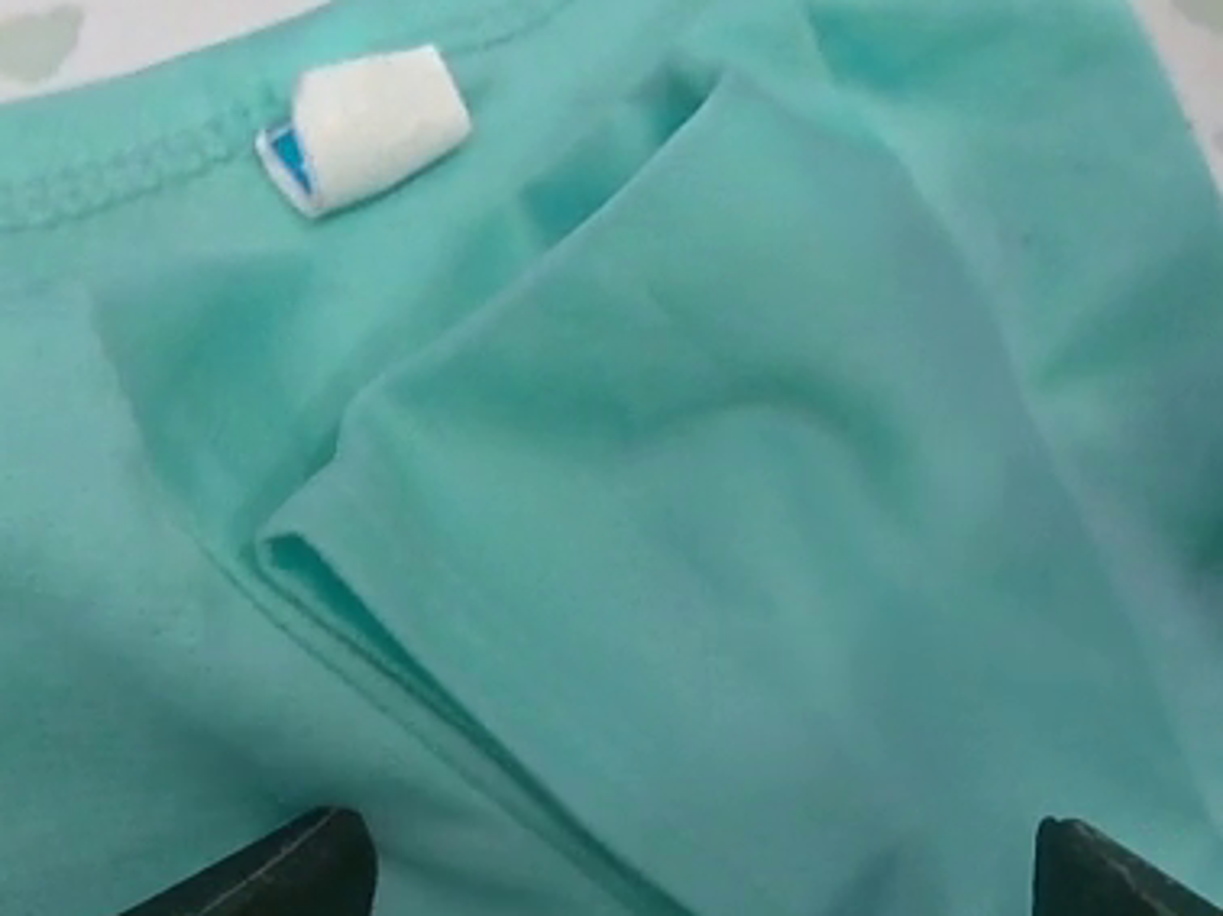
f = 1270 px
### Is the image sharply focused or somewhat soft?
The image is somewhat soft, with fine details appearing blurred.

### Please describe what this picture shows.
The picture shows a close view of a folded teal garment with a small white tag near its stitched edge, lying on a pale surface, with dark gripper tips visible at the bottom corners.

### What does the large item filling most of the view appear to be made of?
It appears to be made of soft, thin fabric.

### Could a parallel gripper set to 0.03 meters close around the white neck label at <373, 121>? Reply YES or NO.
YES

